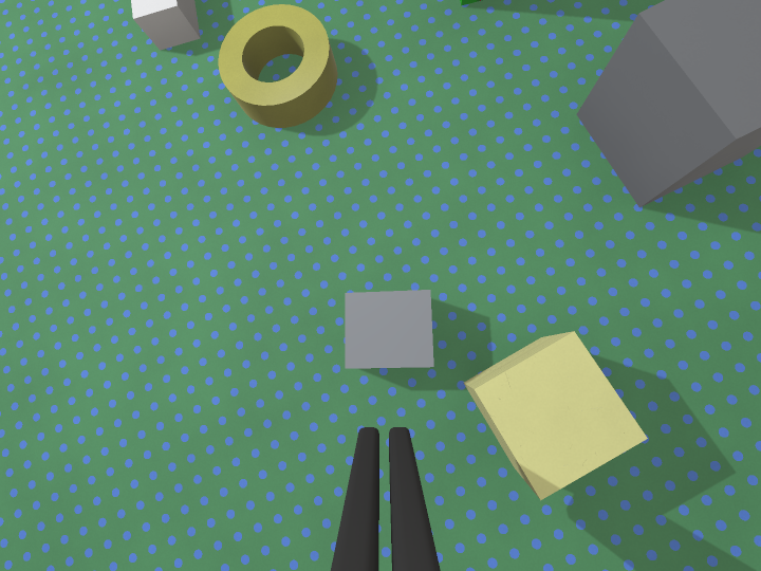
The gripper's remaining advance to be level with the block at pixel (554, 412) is 1.8 cm.
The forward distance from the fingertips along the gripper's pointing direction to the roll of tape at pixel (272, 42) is 12.4 cm.
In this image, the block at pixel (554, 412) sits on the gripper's right.
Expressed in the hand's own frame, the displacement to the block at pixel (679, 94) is 10.2 cm right, 10.7 cm up and 4.2 cm forward.
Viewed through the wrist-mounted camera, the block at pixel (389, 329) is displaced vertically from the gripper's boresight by 2.0 cm up.
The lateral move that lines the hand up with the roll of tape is 5.9 cm left.
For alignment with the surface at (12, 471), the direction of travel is left.
